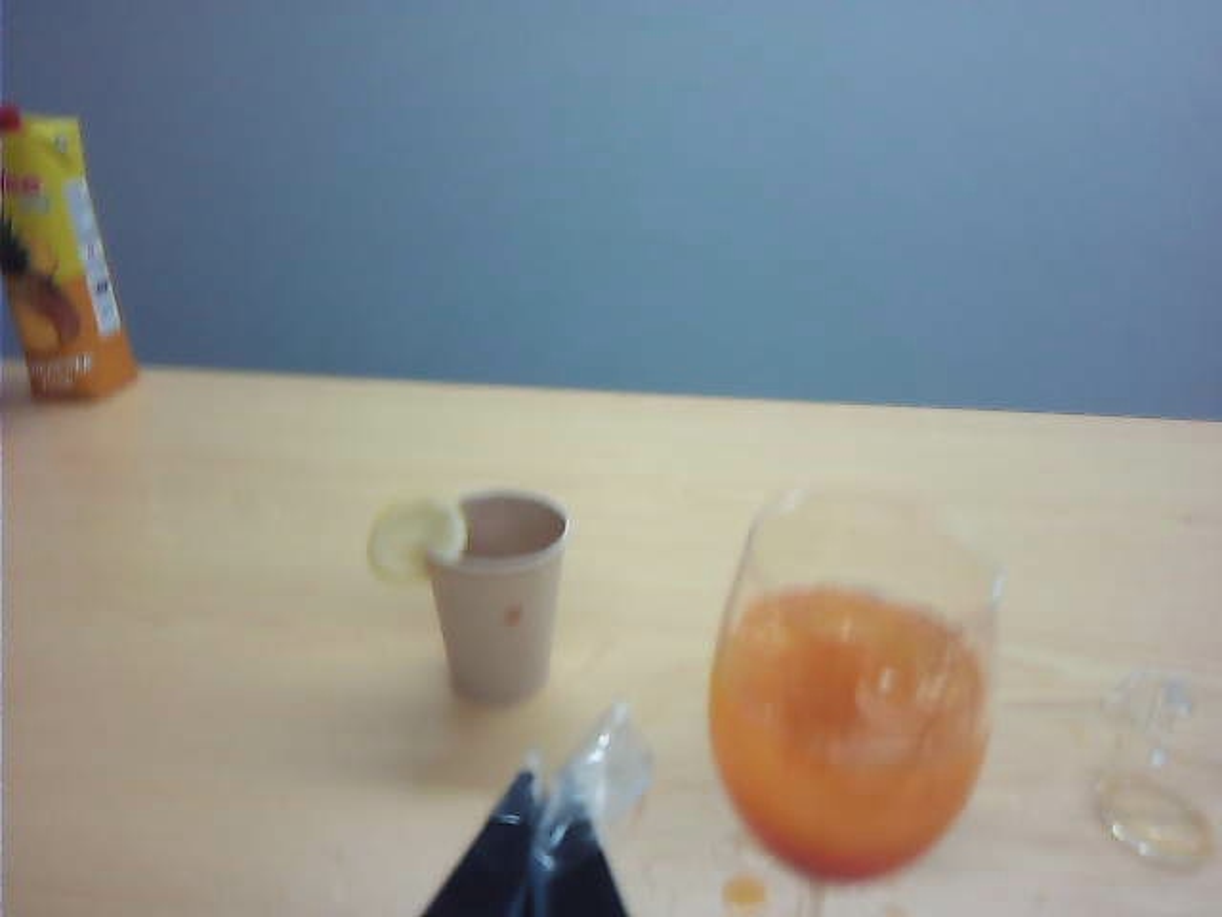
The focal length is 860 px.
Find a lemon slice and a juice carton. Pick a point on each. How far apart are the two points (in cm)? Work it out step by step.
Lemon slice: at (415, 541), depth ≈ 41.5 cm
Juice carton: at (62, 258), depth ≈ 73.6 cm
Gap across the image ≈ 43.1 cm
Depth gap = 73.6 - 41.5 = 32.1 cm
Total distance = sqrt(gap across the image^2 + depth gap^2) = sqrt(43.1^2 + 32.1^2) = 53.7 cm
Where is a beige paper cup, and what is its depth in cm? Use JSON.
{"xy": [501, 595], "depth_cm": 41.6}
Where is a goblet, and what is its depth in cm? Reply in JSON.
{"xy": [854, 698], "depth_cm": 22.7}
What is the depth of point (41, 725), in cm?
43.6
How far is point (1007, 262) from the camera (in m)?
0.845
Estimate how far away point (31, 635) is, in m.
0.499
